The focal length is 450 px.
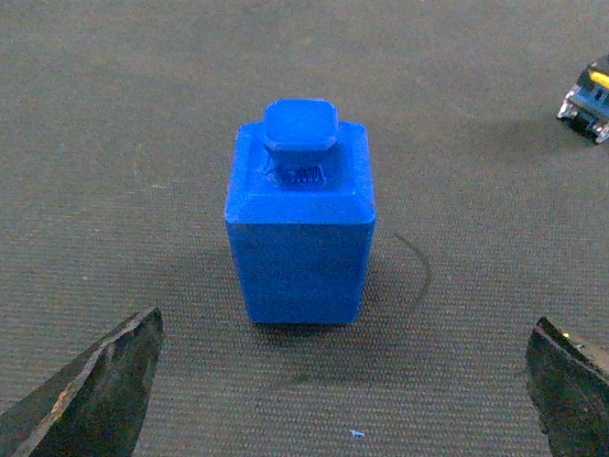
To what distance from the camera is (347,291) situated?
16.1 cm

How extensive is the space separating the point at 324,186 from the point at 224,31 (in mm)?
258

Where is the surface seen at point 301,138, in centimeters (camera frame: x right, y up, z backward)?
(-0.1, 2.5, -12.3)

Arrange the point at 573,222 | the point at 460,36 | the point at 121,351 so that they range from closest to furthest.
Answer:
1. the point at 121,351
2. the point at 573,222
3. the point at 460,36

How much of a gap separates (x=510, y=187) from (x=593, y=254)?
51 mm

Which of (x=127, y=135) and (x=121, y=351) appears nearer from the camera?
(x=121, y=351)

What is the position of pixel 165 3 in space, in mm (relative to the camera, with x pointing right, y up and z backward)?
(-115, 187, -371)

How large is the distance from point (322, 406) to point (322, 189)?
3.27 inches

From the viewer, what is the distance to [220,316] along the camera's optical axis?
0.184m

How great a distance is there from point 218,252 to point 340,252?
0.269ft

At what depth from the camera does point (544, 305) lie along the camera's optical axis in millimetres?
189

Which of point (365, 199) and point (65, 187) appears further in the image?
point (65, 187)

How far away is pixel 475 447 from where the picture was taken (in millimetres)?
153

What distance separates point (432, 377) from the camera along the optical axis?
169mm

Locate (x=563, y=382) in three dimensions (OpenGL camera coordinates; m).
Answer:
(0.051, -0.030, -0.086)

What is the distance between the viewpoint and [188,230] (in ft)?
0.700

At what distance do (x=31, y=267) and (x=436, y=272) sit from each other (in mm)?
182

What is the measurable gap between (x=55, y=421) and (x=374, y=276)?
14.7 cm

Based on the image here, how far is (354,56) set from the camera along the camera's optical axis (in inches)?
12.39

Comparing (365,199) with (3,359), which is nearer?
(365,199)

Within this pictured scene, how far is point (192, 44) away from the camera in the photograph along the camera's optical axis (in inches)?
12.82

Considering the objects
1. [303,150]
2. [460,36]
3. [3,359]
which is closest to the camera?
[303,150]

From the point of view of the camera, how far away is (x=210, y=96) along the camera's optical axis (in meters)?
0.283
